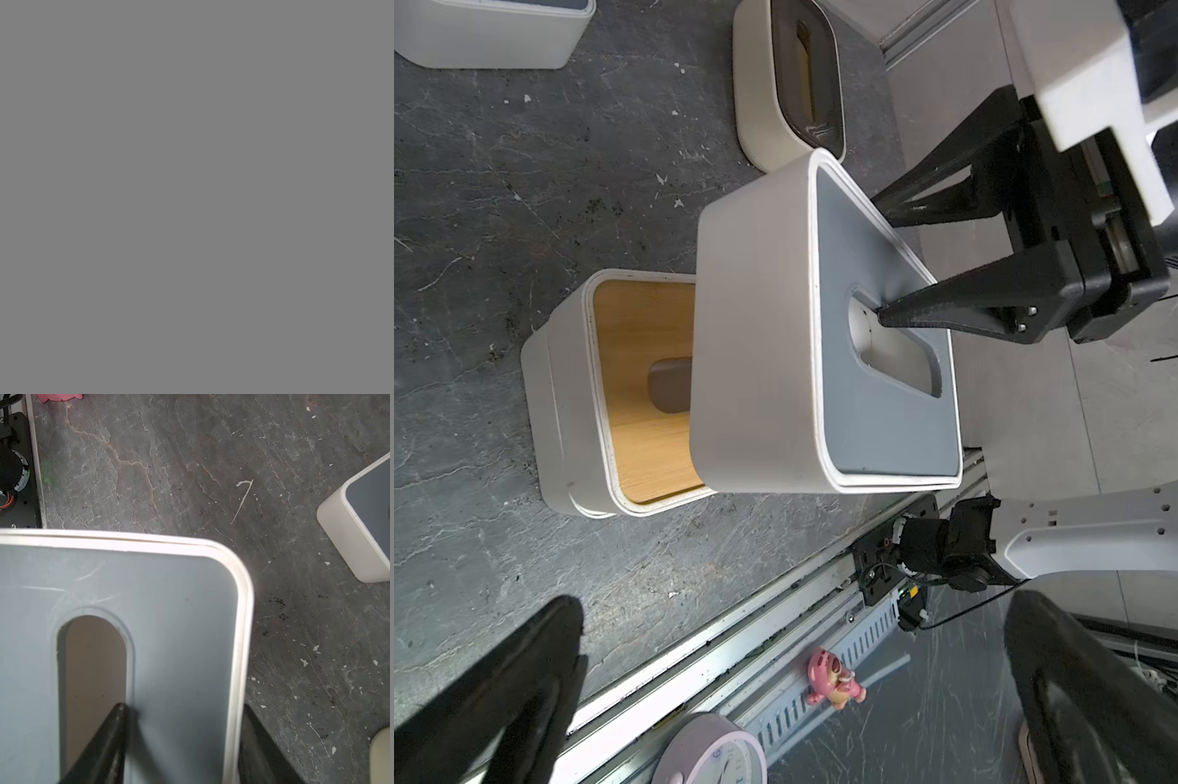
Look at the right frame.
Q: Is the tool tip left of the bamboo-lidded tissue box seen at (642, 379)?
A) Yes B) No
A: B) No
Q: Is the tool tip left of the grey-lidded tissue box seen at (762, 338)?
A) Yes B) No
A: B) No
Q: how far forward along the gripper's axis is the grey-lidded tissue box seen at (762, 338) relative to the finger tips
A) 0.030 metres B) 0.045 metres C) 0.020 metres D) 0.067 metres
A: D) 0.067 metres
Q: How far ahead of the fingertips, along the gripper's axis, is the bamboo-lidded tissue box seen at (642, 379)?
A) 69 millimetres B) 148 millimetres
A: B) 148 millimetres
